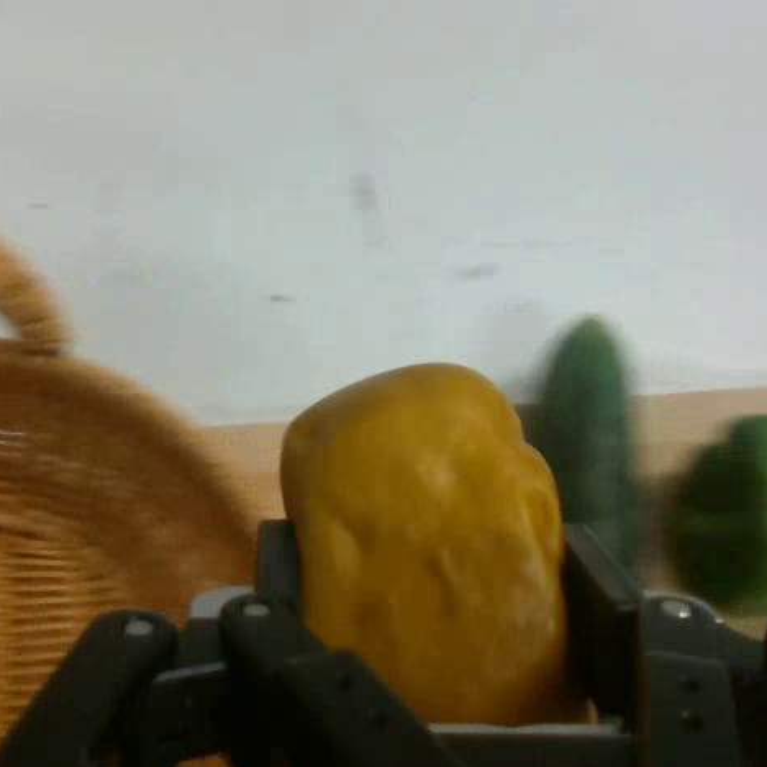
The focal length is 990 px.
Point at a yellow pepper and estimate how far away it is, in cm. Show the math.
Location: (423, 507)
Edge pixels: (303, 571), (562, 531)
Apparent span = √((562 − 303)² + (571 − 531)²) = 262 px
Actual span ≈ 4.2 cm
Distance = focal length × actual span ÷ apparent span = 990 × 4.2 ÷ 262 = 15.9 cm
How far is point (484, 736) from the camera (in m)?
0.110
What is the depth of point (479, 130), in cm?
44.1
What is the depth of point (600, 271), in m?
0.416
